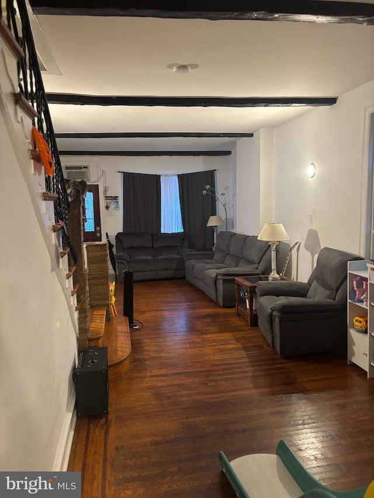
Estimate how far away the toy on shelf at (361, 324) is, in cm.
327.7
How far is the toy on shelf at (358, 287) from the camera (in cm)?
332.6
